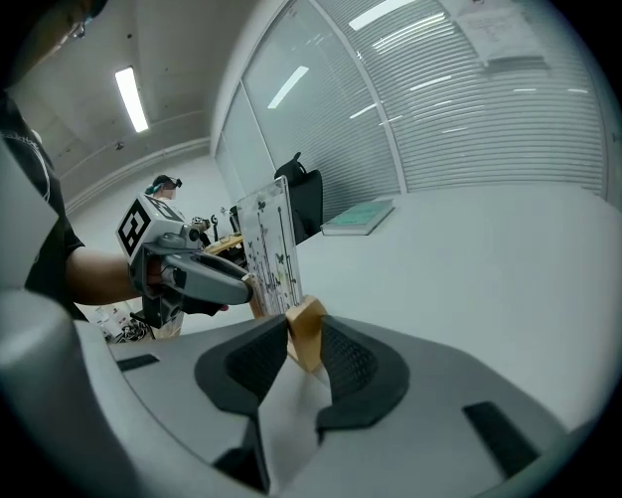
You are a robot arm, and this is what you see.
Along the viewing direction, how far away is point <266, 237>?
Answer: Roughly 12 centimetres from the viewpoint.
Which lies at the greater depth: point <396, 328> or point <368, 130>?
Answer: Farther: point <368, 130>
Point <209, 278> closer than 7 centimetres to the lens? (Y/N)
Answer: N
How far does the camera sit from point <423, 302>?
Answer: Depth: 16 centimetres.
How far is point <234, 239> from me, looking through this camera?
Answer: The camera is 138 centimetres from point <234, 239>.
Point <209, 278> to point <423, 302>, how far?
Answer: About 25 centimetres apart.
